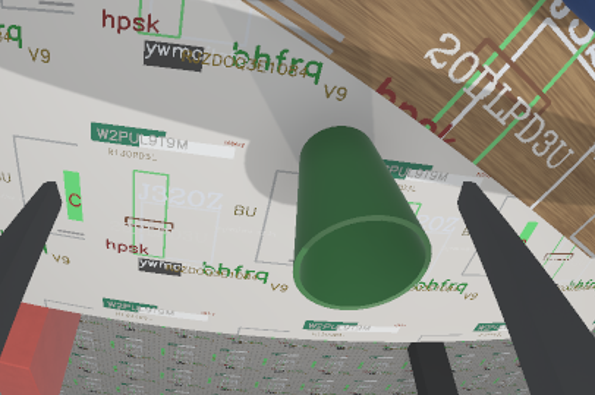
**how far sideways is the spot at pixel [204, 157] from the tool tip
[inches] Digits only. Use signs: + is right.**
-1.3

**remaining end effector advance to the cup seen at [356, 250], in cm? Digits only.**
9.7

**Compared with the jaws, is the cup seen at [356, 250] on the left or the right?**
right

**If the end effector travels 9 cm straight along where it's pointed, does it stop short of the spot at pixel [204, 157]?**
Yes

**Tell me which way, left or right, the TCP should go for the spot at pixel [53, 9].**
left

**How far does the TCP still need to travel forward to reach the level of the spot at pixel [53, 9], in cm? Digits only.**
14.9

